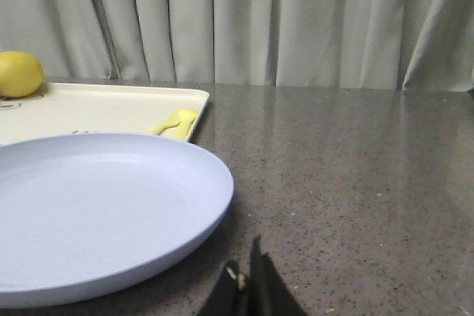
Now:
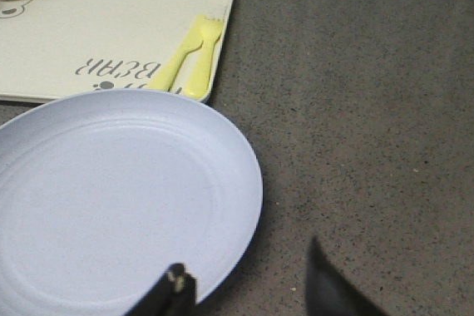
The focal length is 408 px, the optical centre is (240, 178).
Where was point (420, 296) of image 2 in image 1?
[399, 276]
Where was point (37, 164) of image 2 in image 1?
[9, 188]
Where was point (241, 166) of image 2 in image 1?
[213, 180]
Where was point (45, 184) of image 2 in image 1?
[14, 202]
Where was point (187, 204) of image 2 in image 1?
[158, 215]
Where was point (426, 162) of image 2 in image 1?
[388, 189]
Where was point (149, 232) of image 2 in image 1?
[117, 235]
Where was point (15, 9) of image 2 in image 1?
[12, 105]
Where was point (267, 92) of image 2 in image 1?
[238, 150]
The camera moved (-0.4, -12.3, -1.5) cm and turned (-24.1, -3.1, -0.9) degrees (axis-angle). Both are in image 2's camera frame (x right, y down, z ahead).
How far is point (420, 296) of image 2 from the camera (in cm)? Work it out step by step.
In image 1: (399, 276)
Lens distortion: small
With the camera's turn undone = (399, 276) rotated by (24.1, 3.1, 0.9) degrees = (423, 105)
Parallax in y = 105 − 296 = -191 px
Pixels from centre = 105 − 178 = -73 px
Depth = (focal length × move down − pixels from centre × move ahead) ÷ parallax = (408 × (-12.3) − (-73) × (-1.5)) ÷ (-191) = (-5018.4 − 109.5) ÷ (-191) = -5127.9 ÷ (-191) = 26.8 cm
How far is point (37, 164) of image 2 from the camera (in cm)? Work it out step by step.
In image 1: (9, 188)
Lens distortion: small
With the camera's turn undone = (9, 188) rotated by (24.1, 3.1, 0.9) degrees = (21, 6)
Parallax in y = 6 − 164 = -158 px
Pixels from centre = 6 − 178 = -172 px
Depth = (focal length × move down − pixels from centre × move ahead) ÷ parallax = (408 × (-12.3) − (-172) × (-1.5)) ÷ (-158) = (-5018.4 − 258) ÷ (-158) = -5276.4 ÷ (-158) = 33.4 cm
